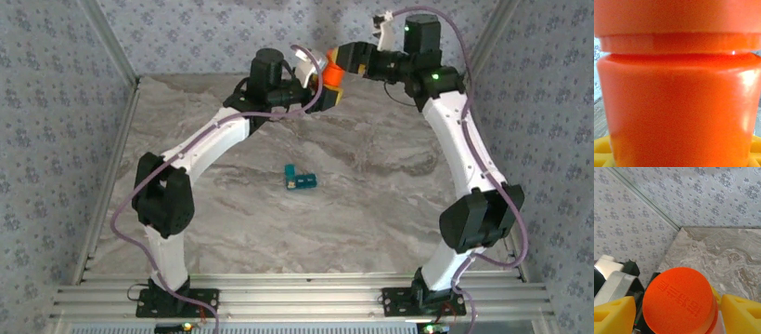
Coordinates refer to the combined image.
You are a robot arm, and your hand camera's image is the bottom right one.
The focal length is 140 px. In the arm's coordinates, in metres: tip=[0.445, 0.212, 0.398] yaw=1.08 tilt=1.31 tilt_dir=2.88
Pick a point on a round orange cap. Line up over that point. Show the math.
Round orange cap: at (679, 302)
Where the gripper would land: (678, 302)
Error right in the image ≈ 0.004 m
Error up in the image ≈ -0.003 m
Image right, in the arm's axes = (cos(yaw), sin(yaw)) = (cos(1.08), sin(1.08)) = (0.471, 0.882)
Image up, in the arm's axes = (-sin(yaw), cos(yaw)) = (-0.882, 0.471)
Move = error right × image right + error up × image up = 0.004 × (0.471, 0.882) + (-0.003) × (-0.882, 0.471) = (0.005, 0.002) m
New position = tip + move = (0.445, 0.212) + (0.005, 0.002) = (0.450, 0.214) m
Length of the move = √(0.005² + 0.002²) = 0.005 m
Lined up before moving (within 0.02 m)? 0.005 < 0.02, so yes
